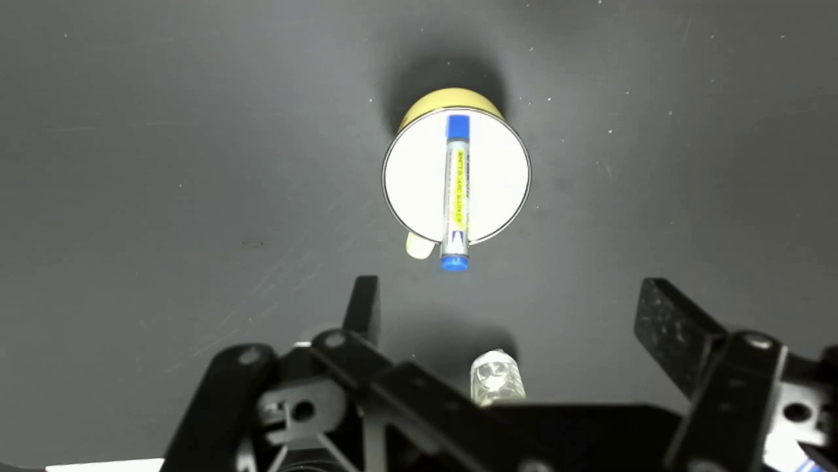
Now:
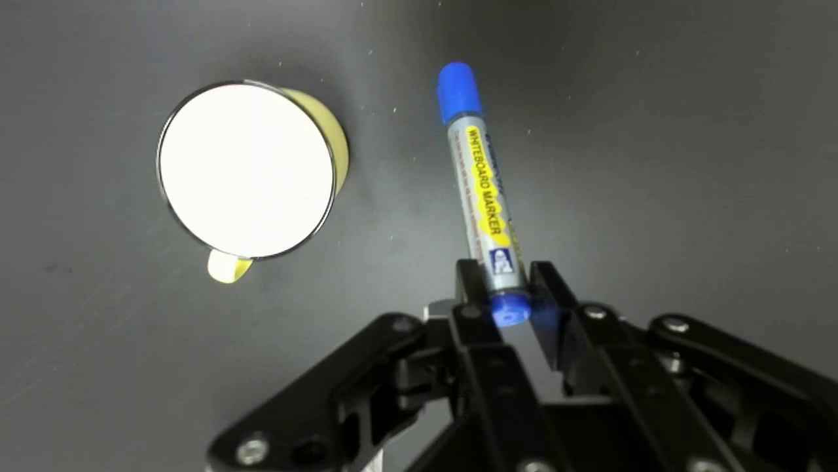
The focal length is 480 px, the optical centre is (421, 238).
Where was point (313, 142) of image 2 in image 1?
[512, 153]
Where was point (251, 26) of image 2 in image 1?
[424, 31]
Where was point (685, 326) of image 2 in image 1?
on the gripper
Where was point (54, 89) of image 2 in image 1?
[250, 95]
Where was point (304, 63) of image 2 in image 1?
[469, 62]
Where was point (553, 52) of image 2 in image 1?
[700, 40]
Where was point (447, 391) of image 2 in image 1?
on the gripper
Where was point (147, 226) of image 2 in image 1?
[326, 206]
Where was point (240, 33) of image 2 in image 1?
[414, 38]
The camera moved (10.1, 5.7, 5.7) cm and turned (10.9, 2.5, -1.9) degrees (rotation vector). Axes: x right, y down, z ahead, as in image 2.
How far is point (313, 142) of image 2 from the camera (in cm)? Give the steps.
Same point in image 1: (512, 153)
Lens distortion: small
With the camera's turn undone = (512, 153) rotated by (-10.9, -2.5, 1.9) degrees = (490, 248)
Shift in x = 490 - 313 = 177 px
Pixels from centre = 490 - 421 = 69 px
Depth = (focal length × move right - pixels from centre × move ahead) / shift = (480 × 10.1 - 69 × 5.7) / 177 = (4848 - 393.3) / 177 = 4454.7 / 177 = 25.2 cm
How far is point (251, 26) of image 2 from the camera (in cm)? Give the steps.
Same point in image 1: (424, 31)
Lens distortion: small
With the camera's turn undone = (424, 31) rotated by (-10.9, -2.5, 1.9) degrees = (408, 132)
Shift in x = 408 - 251 = 157 px
Pixels from centre = 408 - 421 = -13 px
Depth = (focal length × move right - pixels from centre × move ahead) / shift = (480 × 10.1 - (-13) × 5.7) / 157 = (4848 - (-74.1)) / 157 = 4922.1 / 157 = 31.4 cm
